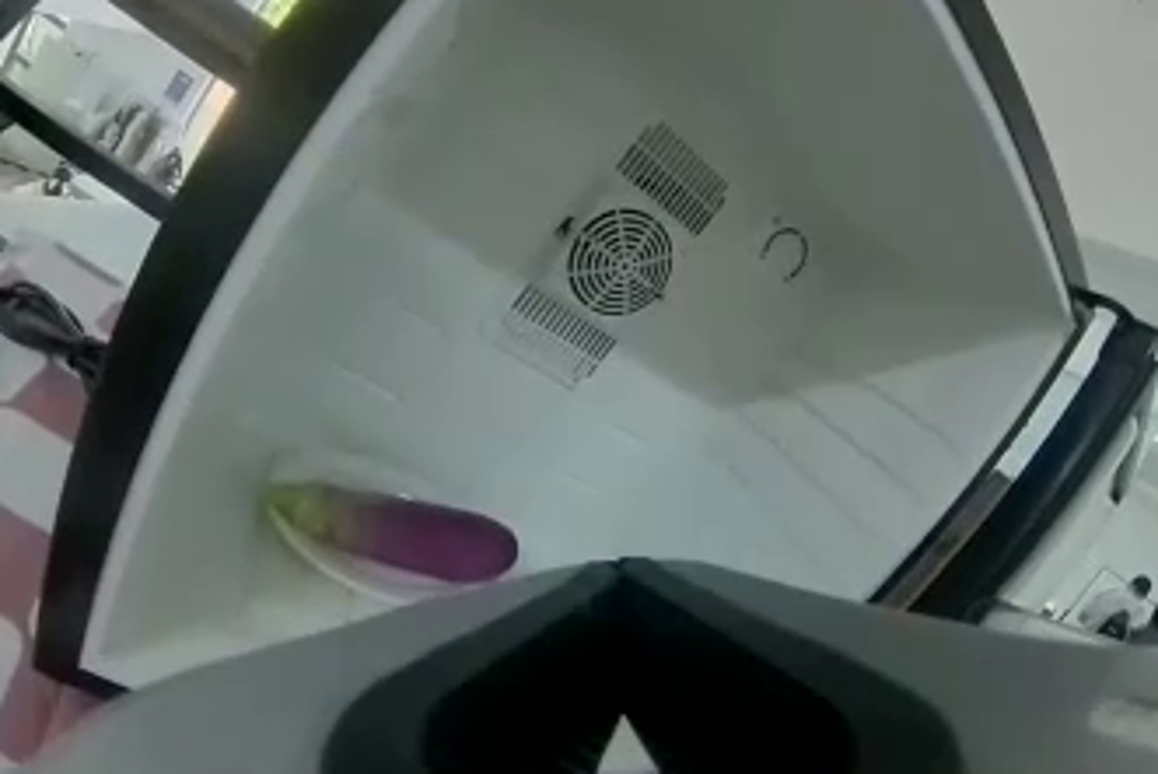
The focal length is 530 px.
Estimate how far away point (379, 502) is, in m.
0.330
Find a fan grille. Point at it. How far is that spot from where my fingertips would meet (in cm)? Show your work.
Where the fingertips would meet: at (635, 557), depth ≈ 11.0 cm
Fan grille: at (617, 267), depth ≈ 40.6 cm
Forward = object depth − fingertip depth = 40.6 − 11.0 = 29.6 cm
Right of the fingertips ≈ 0.6 cm
Down from the fingertips ≈ -9.0 cm
Total distance = √(forward² + right² + down²) = √(29.6² + 0.6² + (-9.0)²) = 30.9 cm
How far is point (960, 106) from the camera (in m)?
0.206
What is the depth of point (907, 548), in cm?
30.9
